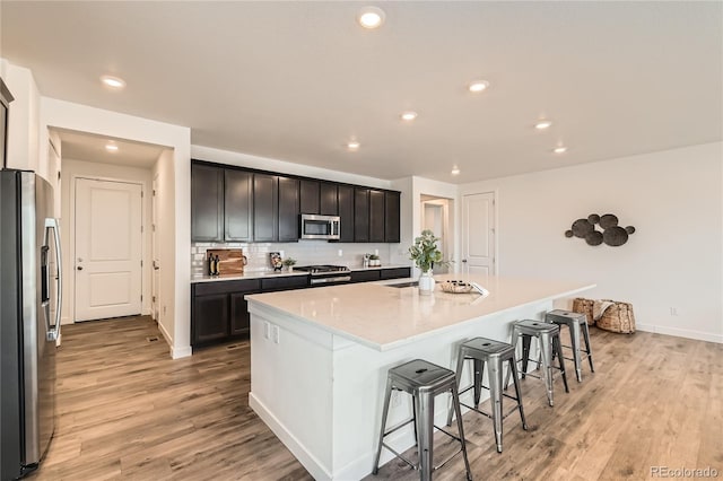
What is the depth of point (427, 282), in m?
2.65
